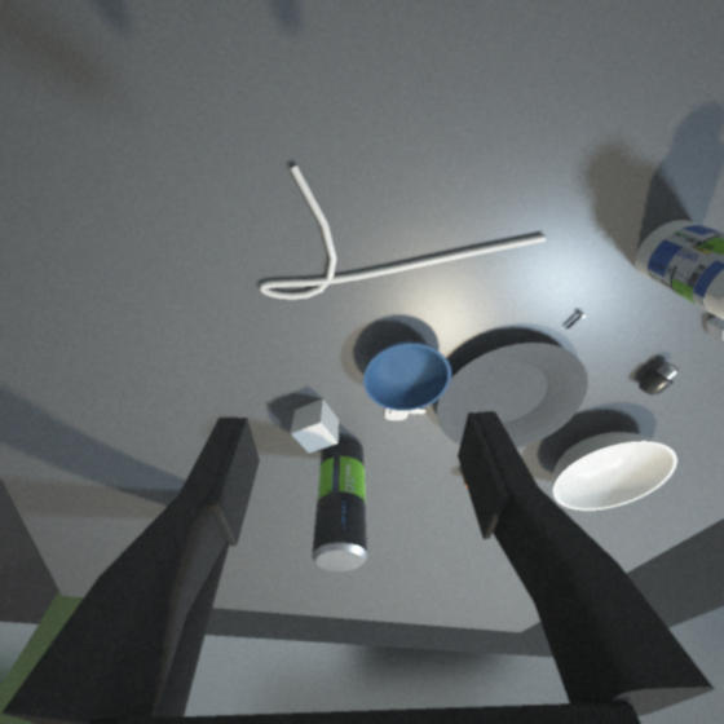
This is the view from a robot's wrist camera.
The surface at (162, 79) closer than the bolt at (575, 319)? yep
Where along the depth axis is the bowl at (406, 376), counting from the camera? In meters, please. 0.353 meters
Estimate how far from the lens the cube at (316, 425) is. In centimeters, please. 34.7 centimeters
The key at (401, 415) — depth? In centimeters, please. 38.9 centimeters
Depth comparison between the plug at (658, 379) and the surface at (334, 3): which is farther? the plug at (658, 379)
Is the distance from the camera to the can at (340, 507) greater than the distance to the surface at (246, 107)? yep
